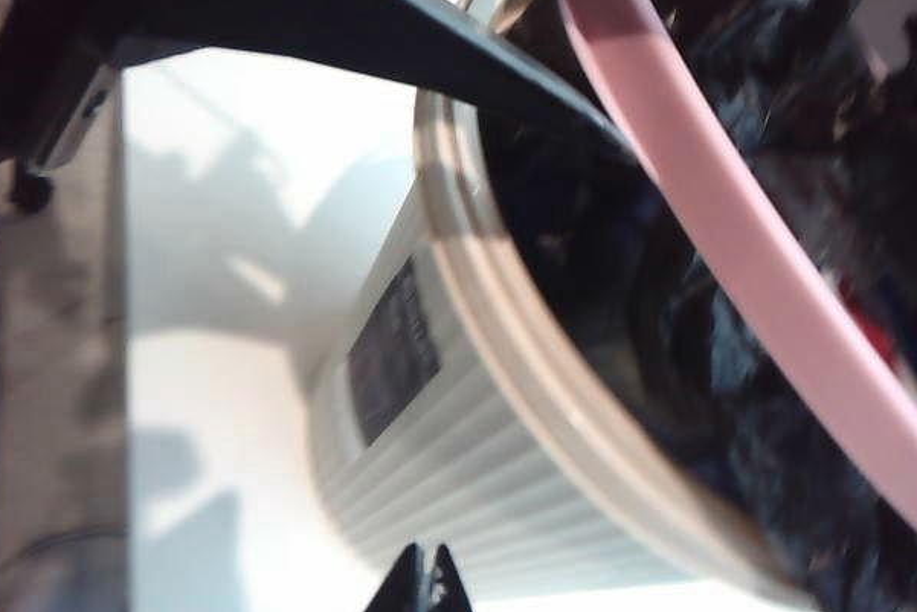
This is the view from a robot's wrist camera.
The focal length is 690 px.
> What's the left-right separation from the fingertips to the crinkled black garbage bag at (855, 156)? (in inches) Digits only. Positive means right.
+4.8
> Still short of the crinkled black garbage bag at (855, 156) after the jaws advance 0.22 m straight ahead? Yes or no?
no
